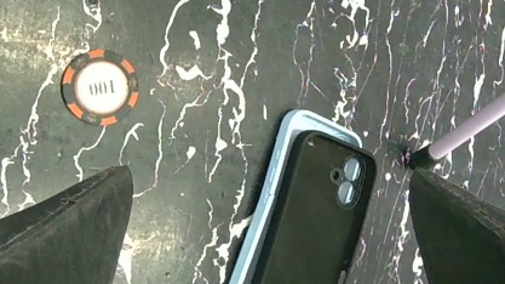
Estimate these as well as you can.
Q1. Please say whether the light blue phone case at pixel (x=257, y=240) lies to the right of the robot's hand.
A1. no

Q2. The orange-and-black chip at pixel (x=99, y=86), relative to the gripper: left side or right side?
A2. left

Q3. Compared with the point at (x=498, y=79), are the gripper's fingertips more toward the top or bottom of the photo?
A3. bottom

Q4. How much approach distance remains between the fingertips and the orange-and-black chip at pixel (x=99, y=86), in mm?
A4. 92

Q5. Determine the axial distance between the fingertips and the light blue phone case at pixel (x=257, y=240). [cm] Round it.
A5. 6

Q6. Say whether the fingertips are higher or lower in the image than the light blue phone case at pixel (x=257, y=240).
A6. higher

